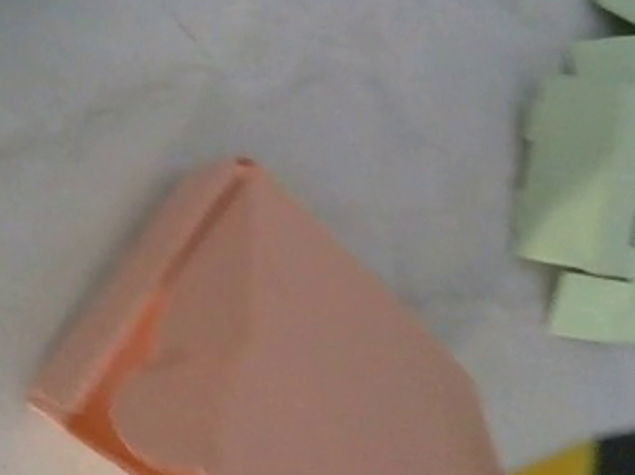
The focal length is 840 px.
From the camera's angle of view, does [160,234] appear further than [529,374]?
No

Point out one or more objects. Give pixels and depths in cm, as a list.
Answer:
- box [296,431]: 21.6 cm

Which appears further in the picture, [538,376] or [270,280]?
[538,376]

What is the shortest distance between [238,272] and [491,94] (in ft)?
0.740

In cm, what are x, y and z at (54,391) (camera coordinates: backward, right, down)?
(-26.4, -8.4, 4.9)

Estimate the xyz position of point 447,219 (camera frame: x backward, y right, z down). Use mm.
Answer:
(-405, 62, -9)

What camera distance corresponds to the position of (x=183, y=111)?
0.321m

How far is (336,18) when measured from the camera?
0.367 metres

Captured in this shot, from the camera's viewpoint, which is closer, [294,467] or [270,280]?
[294,467]

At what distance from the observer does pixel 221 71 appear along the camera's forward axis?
0.332m

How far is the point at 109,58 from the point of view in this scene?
30.3 centimetres

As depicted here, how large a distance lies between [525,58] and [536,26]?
0.066 ft

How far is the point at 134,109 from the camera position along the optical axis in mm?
309

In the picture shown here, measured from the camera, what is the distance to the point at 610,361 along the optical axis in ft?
1.577

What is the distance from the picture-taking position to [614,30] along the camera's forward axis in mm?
489

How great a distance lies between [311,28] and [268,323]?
0.553 ft

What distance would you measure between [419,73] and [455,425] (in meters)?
0.173

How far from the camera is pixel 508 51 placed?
1.425ft
